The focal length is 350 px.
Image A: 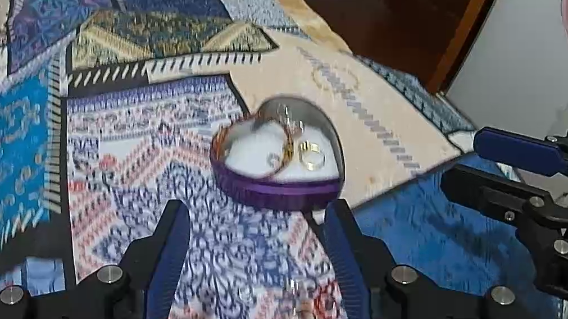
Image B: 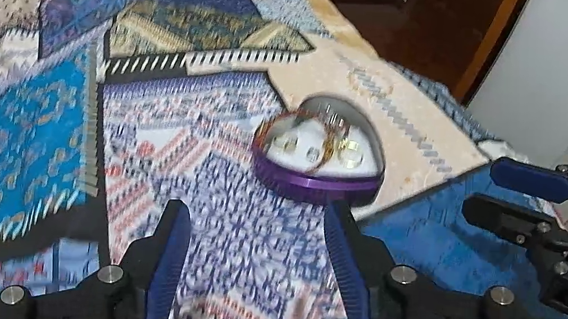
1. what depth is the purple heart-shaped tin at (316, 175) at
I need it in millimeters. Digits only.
227
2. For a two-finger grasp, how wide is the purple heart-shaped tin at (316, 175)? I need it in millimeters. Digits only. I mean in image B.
98
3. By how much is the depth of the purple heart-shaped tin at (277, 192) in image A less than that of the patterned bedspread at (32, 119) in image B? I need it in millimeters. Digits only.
39
